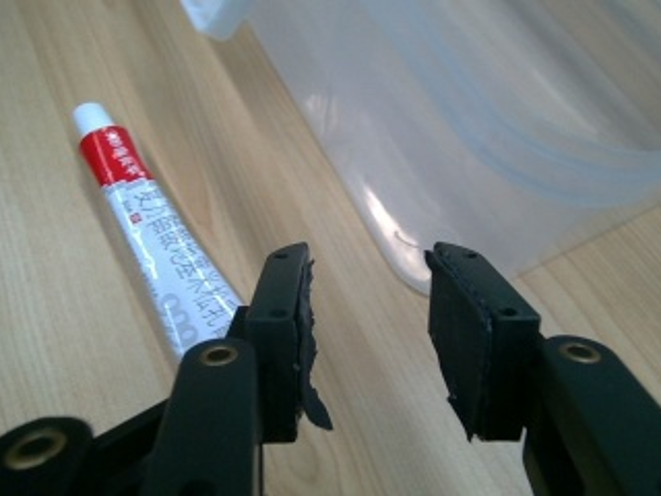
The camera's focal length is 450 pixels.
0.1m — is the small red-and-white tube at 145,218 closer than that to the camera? no
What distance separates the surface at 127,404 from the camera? ~15.7cm
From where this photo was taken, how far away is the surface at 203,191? ~19.6cm
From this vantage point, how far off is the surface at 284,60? ~23.2cm
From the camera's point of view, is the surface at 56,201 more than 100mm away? yes
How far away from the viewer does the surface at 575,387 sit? ~6.0cm
